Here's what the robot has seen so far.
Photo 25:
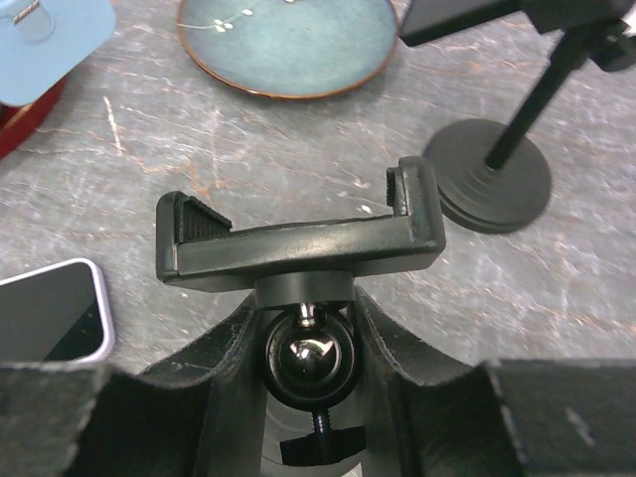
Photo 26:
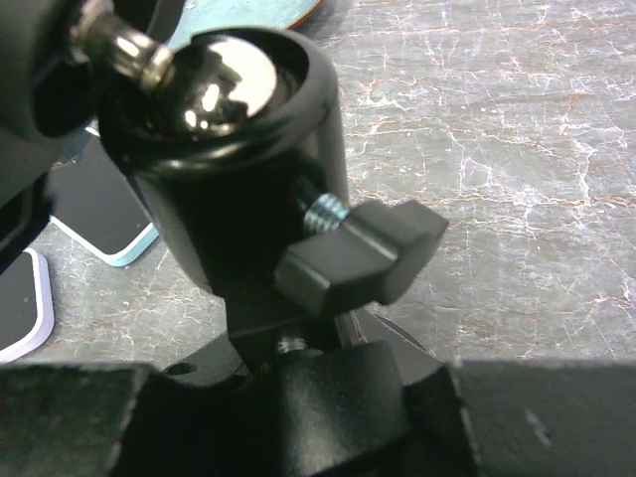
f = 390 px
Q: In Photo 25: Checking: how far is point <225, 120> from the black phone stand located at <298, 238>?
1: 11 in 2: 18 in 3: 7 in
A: 1
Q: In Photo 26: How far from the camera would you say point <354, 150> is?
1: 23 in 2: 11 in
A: 2
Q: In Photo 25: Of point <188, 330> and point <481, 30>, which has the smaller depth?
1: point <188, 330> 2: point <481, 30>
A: 1
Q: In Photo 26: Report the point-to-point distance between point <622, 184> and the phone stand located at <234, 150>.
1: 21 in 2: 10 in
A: 2
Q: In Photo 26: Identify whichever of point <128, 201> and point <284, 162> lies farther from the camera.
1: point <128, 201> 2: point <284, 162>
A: 1
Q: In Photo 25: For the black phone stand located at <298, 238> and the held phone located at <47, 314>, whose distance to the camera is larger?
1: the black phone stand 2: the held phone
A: 2
